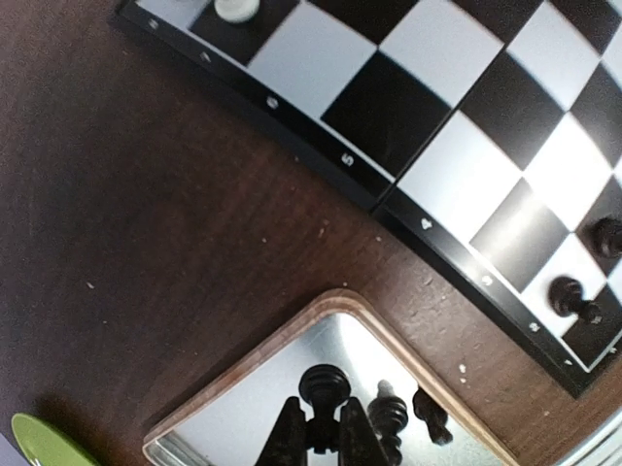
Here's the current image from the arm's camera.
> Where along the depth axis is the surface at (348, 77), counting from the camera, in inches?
I'd say 3.8 inches.
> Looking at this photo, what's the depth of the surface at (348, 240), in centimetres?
Roughly 12.5 centimetres from the viewpoint.
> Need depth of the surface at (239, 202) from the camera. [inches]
5.0 inches, roughly.
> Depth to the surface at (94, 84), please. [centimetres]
12.2 centimetres from the camera.
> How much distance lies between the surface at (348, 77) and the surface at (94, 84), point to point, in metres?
0.125 metres
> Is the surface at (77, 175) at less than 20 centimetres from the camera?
Yep
